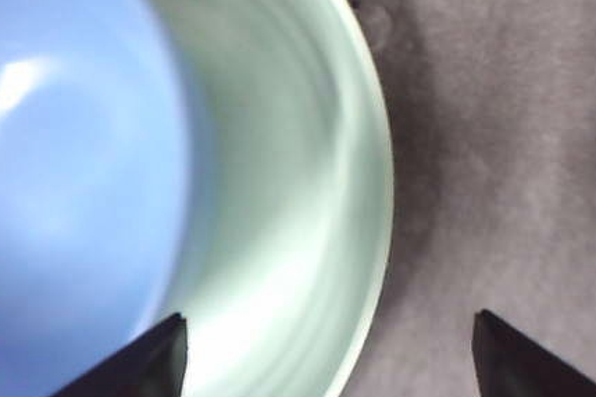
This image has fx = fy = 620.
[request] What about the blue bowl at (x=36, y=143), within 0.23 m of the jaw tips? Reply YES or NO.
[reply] YES
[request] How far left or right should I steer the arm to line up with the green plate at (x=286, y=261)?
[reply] Estimate: 1.3 cm left.
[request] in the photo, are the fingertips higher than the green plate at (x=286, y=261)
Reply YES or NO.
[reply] NO.
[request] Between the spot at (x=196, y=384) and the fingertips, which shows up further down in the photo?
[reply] The spot at (x=196, y=384) is further down in the photo.
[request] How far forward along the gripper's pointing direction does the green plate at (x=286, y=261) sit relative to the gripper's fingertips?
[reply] 5.9 cm along the approach axis.
